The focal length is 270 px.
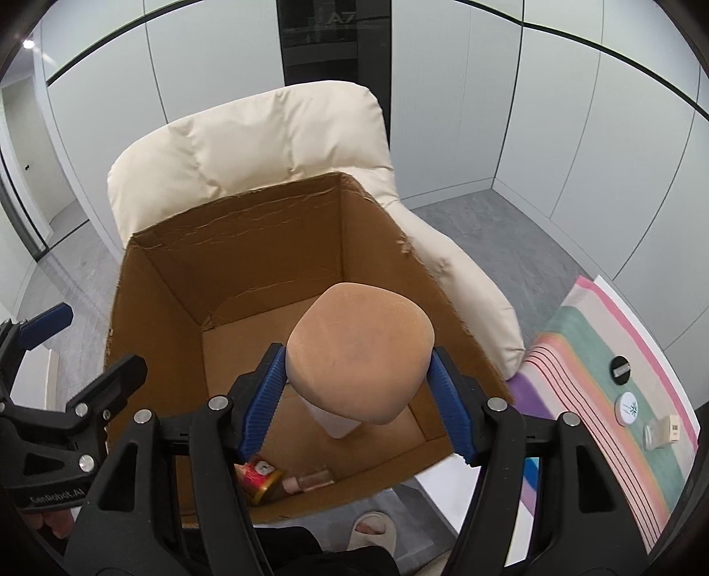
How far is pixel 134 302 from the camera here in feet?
0.709

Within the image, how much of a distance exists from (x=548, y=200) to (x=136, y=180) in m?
1.574

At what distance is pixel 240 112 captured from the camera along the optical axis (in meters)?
0.373

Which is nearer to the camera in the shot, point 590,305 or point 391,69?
point 590,305

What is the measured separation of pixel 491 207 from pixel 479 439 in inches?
59.28

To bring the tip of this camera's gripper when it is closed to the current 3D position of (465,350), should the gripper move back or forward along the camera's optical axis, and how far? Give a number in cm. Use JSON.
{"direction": "forward", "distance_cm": 4.9}

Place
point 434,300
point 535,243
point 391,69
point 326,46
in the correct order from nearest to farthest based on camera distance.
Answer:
point 434,300
point 326,46
point 391,69
point 535,243

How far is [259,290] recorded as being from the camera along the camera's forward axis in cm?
40.3

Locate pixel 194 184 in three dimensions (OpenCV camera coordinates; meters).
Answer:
(-0.271, -0.160, 0.381)

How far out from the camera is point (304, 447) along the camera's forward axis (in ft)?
0.969

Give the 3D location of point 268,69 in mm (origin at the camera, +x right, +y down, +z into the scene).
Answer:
(-257, -619, 597)

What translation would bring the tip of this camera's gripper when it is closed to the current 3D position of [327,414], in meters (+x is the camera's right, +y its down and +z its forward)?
(-0.037, 0.132, 0.181)

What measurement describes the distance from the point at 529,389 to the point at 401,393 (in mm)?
305

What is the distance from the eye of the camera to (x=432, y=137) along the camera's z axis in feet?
3.393

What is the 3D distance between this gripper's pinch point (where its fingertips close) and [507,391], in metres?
0.102

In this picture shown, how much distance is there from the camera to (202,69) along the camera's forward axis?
1.642ft

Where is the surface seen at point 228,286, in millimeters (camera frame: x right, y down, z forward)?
(-188, 10, 373)

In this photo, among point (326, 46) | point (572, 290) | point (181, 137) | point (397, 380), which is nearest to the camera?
point (397, 380)

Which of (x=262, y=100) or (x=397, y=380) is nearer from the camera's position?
(x=397, y=380)

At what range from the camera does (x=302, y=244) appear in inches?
14.54

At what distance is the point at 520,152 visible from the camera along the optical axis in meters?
1.141

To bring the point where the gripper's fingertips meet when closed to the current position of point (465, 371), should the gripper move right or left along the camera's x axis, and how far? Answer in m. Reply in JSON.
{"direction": "right", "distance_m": 0.080}

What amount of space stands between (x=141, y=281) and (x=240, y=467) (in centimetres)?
23.9

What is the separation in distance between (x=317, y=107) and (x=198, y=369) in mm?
463

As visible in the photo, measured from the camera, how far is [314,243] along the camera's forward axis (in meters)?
0.375

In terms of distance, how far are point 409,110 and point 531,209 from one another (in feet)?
2.824

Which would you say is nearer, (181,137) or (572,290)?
(181,137)
